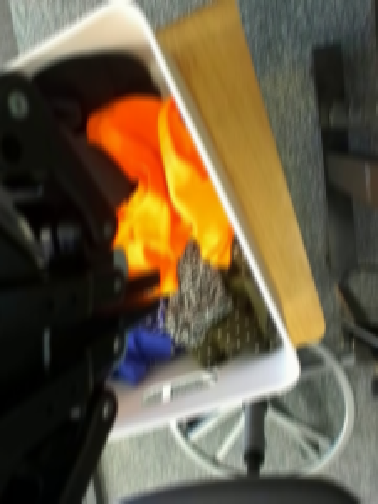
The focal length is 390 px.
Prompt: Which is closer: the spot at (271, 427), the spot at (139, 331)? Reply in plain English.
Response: The spot at (139, 331) is closest.

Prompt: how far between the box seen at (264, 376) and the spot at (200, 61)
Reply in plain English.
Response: About 37.3 centimetres apart.

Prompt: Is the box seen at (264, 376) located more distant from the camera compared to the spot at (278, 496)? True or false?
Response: False.

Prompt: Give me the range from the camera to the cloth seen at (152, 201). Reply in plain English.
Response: 40.9 centimetres or so.

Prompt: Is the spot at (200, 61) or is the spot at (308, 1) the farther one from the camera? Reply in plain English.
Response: That's the spot at (308, 1).

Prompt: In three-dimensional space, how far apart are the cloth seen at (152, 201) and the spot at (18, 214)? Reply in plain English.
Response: Best guess: 29.8 centimetres.

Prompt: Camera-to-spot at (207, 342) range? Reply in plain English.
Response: Depth: 46.5 centimetres.

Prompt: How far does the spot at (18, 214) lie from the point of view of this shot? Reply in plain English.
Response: It's about 11.4 centimetres away.

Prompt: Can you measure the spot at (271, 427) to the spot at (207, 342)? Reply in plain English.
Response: Best guess: 107.9 centimetres.

